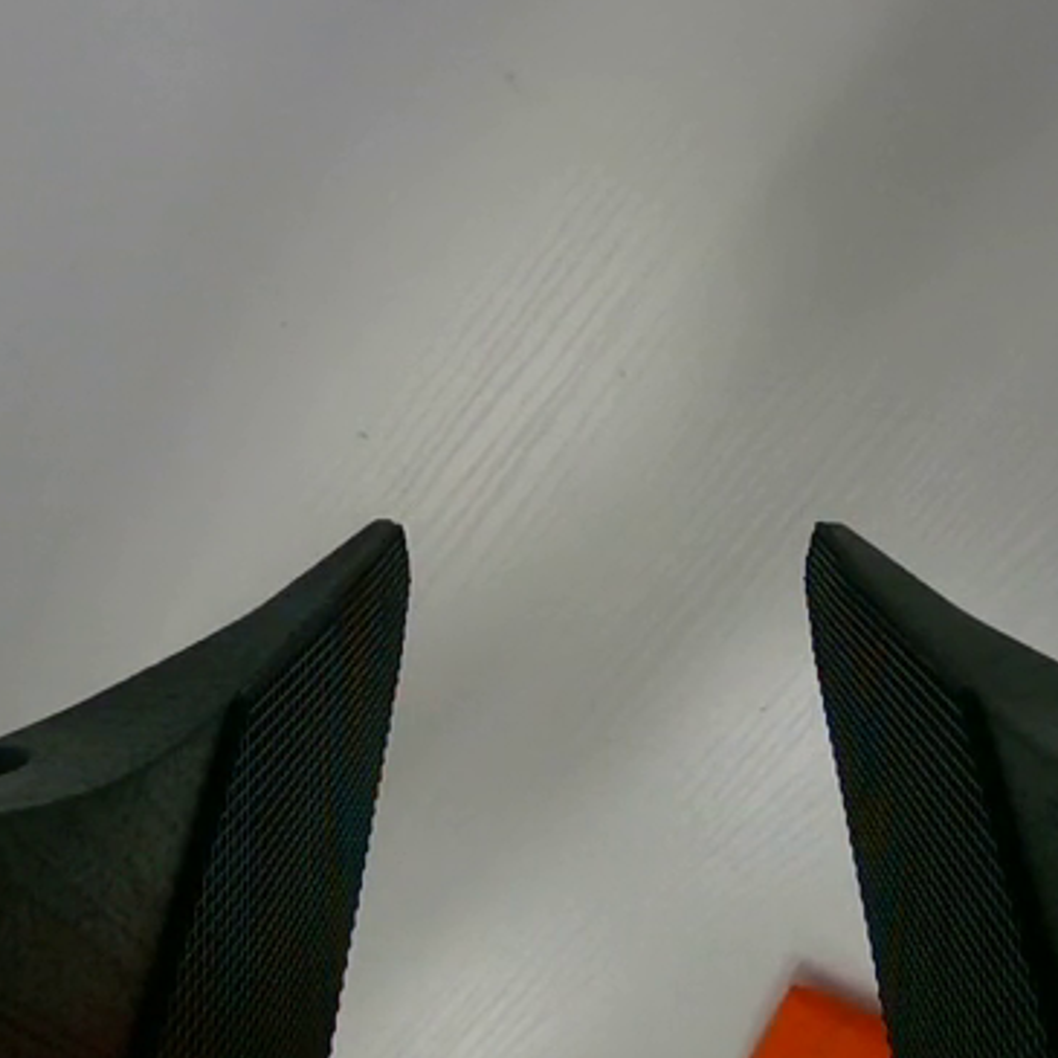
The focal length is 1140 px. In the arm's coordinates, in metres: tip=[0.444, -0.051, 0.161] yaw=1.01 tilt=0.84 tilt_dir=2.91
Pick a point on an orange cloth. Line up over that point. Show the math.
Orange cloth: pixel (821, 1056)
Spot straight below the gripper: (801, 439)
Error right in the image: about 0.008 m
Error up in the image: about -0.164 m
Image right, in the arm's axes = (cos(yaw), sin(yaw)) = (cos(1.01), sin(1.01)) = (0.532, 0.847)
Image up, in the arm's axes = (-sin(yaw), cos(yaw)) = (-0.847, 0.532)
Move = error right * image right + error up * image up = 0.008 * (0.532, 0.847) + (-0.164) * (-0.847, 0.532) = (0.143, -0.080) m
New position = tip + move = (0.444, -0.051) + (0.143, -0.080) = (0.587, -0.131) m
Length of the move = sqrt(0.143^2 + (-0.080)^2) = 0.164 m
Lined up to begin with (within 0.02 m)? 0.164 >= 0.02, so no
